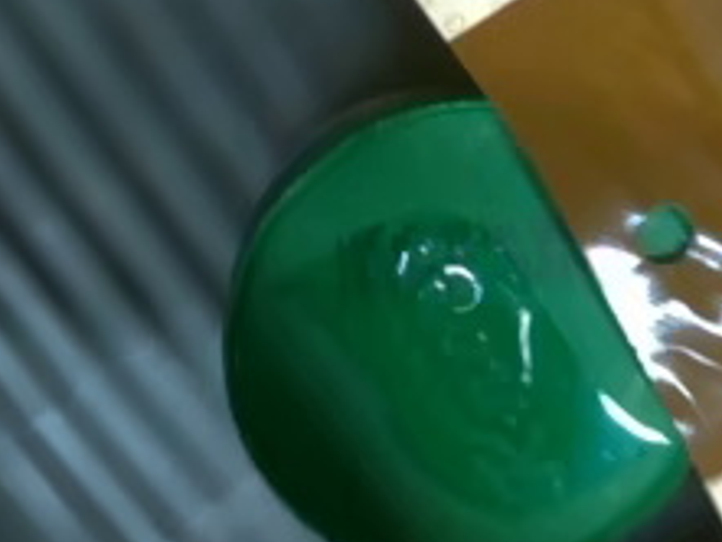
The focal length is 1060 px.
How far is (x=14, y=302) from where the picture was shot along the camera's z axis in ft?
0.72

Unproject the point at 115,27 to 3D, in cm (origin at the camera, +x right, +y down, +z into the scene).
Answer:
(-4.8, -4.8, 21.1)

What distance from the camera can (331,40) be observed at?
0.21m

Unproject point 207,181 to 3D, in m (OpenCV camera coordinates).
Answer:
(-0.031, -0.018, 0.217)

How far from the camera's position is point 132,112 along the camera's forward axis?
0.21 meters

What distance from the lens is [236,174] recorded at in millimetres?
217

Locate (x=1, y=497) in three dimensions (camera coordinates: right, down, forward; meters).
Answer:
(-0.077, 0.049, 0.226)

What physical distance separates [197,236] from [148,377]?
32 millimetres

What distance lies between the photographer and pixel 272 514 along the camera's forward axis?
9.10 inches

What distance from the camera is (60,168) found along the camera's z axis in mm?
215

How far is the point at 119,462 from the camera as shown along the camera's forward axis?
22.7 cm

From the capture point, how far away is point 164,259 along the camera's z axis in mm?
220

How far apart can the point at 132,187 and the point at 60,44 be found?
0.03 metres

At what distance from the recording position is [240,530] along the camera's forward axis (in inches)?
9.09
